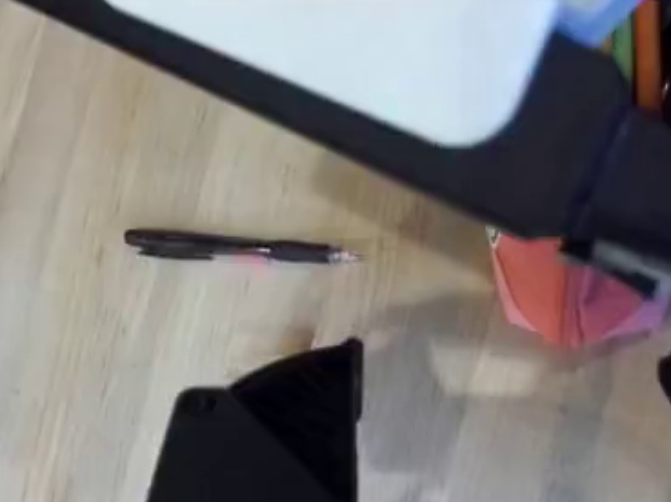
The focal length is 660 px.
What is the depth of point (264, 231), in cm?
38.3
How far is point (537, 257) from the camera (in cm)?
29.6
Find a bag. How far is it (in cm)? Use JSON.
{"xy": [570, 293], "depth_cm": 28.5}
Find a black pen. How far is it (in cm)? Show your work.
Pixel: (242, 250)
Endpoints: (126, 243), (346, 249)
Size in pixels = √((346 - 126)² + (249 - 243)²) = 220 px
True size ≈ 13.3 cm
Depth = focal length × true size / size in pixels = 660 × 13.3 / 220 = 39.9 cm
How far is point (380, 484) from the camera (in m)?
0.358
